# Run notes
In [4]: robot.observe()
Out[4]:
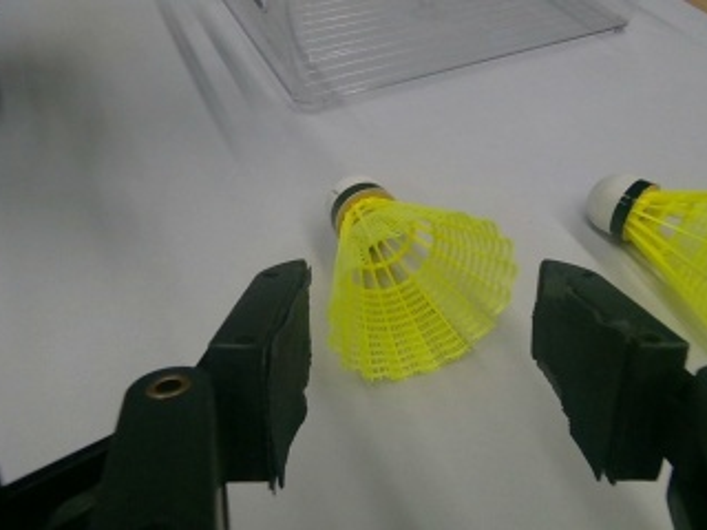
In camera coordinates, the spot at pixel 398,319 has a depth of 17.7 cm.
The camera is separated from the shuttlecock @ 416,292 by 18.2 cm.
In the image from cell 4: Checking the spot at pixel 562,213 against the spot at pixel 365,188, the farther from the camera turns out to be the spot at pixel 562,213.
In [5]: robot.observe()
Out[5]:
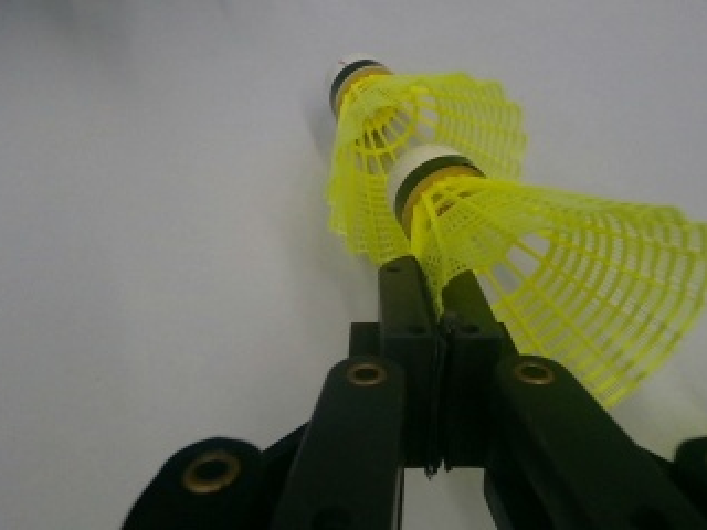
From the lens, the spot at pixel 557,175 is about 18.2 cm away.
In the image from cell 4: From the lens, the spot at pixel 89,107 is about 25.4 cm away.
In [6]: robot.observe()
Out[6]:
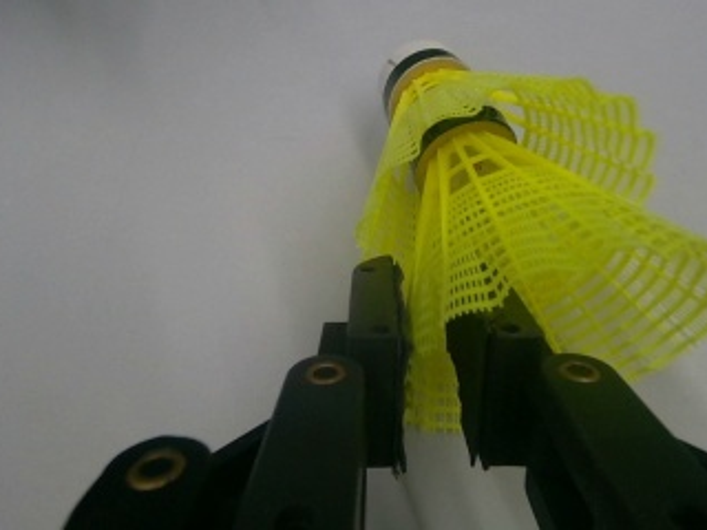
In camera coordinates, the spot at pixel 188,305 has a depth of 12.6 cm.
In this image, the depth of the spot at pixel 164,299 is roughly 12.7 cm.
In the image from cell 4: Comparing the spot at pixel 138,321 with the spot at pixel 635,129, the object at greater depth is the spot at pixel 635,129.
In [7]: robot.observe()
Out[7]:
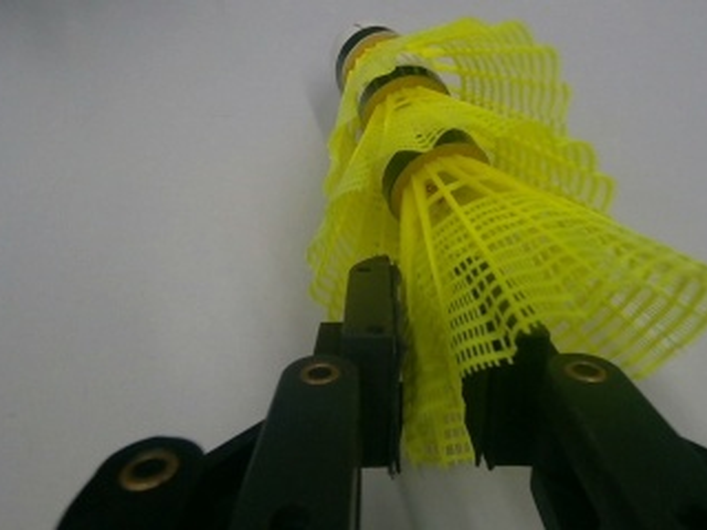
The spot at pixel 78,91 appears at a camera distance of 17.0 cm.
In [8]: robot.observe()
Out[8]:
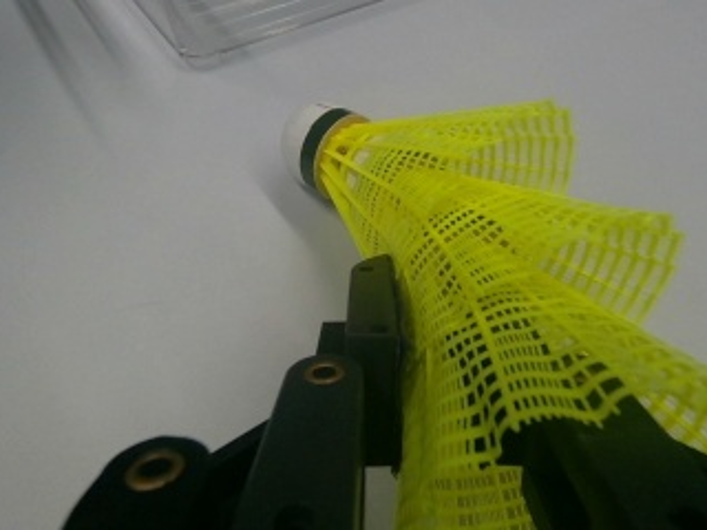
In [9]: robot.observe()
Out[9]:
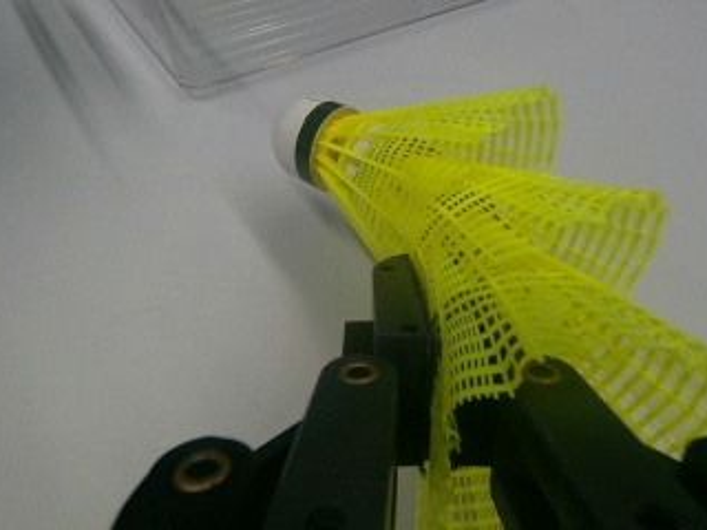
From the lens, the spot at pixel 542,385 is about 6.8 cm away.
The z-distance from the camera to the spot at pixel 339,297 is 15.2 cm.
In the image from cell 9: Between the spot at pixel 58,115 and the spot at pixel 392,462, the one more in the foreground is the spot at pixel 392,462.
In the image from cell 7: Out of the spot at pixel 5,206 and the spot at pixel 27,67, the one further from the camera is the spot at pixel 27,67.
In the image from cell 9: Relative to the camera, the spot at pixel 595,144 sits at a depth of 20.0 cm.
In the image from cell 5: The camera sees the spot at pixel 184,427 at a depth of 13.8 cm.
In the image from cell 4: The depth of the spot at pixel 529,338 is 17.8 cm.
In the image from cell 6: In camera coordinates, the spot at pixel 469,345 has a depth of 7.8 cm.
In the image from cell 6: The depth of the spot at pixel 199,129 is 15.4 cm.
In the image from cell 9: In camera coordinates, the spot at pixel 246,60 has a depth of 22.7 cm.
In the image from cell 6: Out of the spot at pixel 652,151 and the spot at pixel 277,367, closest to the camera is the spot at pixel 277,367.
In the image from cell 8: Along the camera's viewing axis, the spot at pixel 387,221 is 9.9 cm out.
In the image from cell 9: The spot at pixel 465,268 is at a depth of 8.4 cm.
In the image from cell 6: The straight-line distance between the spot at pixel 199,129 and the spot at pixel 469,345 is 11.7 cm.
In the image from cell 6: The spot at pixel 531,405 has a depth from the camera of 7.3 cm.
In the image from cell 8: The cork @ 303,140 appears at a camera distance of 13.2 cm.
